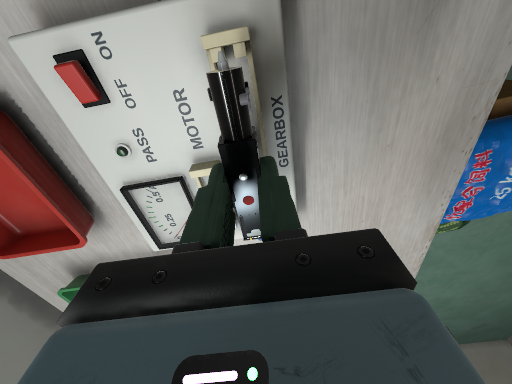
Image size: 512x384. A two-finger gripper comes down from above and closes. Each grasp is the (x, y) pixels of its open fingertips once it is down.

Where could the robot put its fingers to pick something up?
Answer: [[59, 88], [105, 76]]

